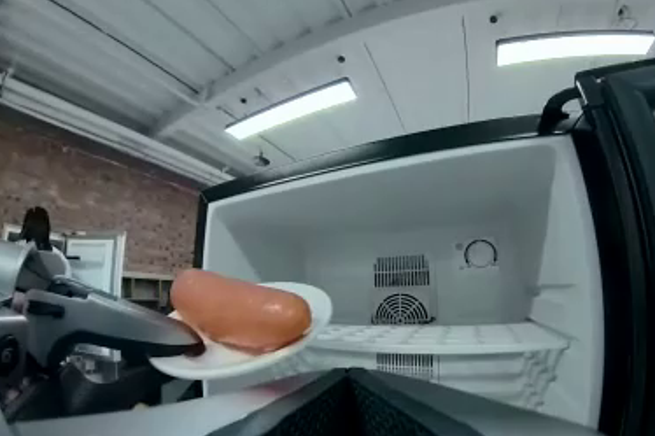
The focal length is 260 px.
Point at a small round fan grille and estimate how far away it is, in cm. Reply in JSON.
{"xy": [401, 307], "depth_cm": 38.7}
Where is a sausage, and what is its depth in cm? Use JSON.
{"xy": [233, 326], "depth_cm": 15.6}
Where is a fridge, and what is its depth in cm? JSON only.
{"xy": [592, 307], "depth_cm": 14.1}
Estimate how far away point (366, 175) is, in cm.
23.0
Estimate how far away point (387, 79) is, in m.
2.08
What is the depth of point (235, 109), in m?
2.26
